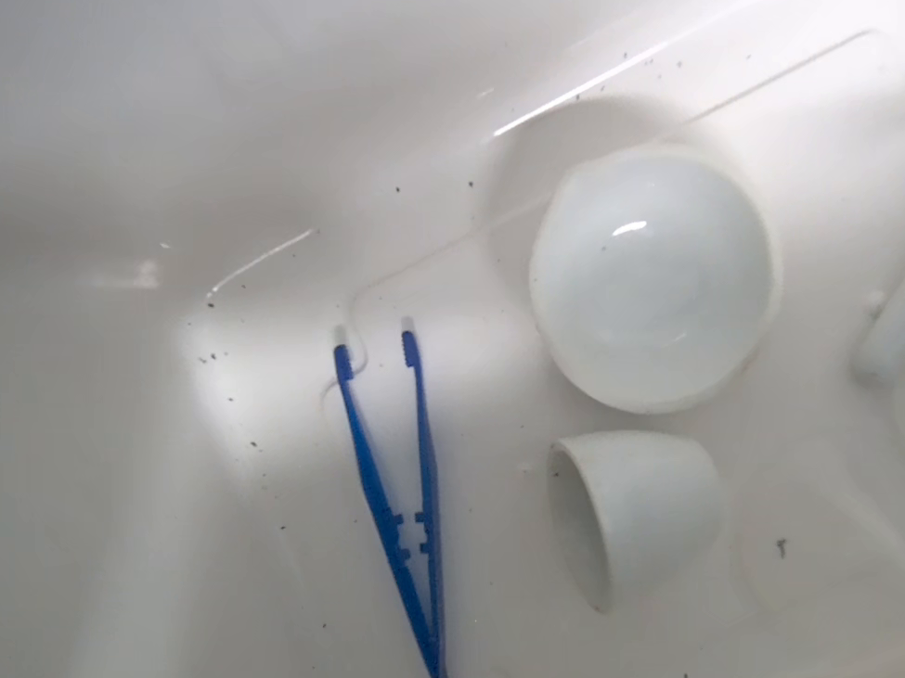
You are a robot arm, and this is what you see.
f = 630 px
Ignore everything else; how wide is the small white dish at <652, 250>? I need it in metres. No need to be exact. 0.07m
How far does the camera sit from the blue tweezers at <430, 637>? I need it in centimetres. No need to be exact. 20cm
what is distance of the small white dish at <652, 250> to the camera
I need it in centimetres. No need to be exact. 18cm
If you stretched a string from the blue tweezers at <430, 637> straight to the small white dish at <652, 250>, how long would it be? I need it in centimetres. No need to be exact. 13cm
